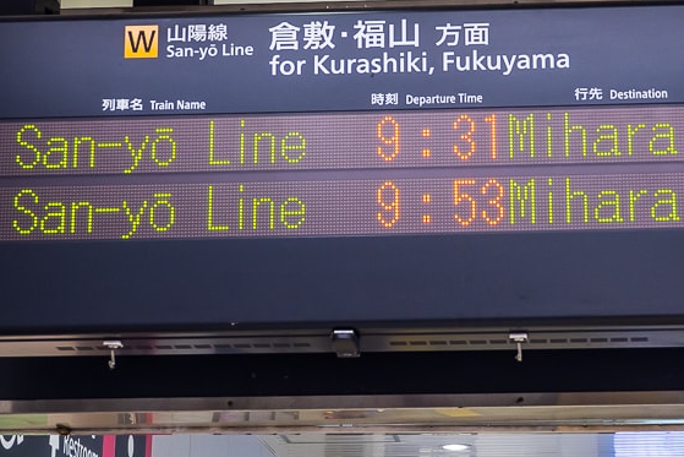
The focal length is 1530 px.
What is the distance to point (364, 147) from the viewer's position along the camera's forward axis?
2916 mm

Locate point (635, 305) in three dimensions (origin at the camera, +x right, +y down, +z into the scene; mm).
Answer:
(533, 140, 2757)

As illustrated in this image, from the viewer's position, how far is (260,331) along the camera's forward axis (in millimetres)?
2847

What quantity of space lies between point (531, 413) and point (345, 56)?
96 cm

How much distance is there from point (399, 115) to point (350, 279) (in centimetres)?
33

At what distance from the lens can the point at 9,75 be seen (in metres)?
3.03

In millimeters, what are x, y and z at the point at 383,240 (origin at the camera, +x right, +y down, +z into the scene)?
(78, 23, 2851)

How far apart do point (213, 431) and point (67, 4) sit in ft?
4.91

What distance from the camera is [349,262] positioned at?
2850mm

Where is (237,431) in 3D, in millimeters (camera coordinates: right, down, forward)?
(-234, 460, 3494)

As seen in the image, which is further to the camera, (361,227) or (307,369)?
(307,369)

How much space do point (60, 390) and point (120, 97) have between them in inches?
30.0

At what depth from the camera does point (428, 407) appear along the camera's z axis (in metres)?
3.35

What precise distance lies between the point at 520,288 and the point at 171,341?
66cm

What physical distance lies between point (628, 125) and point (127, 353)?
3.45 feet

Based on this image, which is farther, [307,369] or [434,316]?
[307,369]

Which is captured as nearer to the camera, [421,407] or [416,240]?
[416,240]

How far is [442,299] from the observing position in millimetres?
2806

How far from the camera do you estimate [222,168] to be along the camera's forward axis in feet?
9.62

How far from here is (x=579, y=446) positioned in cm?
909

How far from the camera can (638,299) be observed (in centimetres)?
276
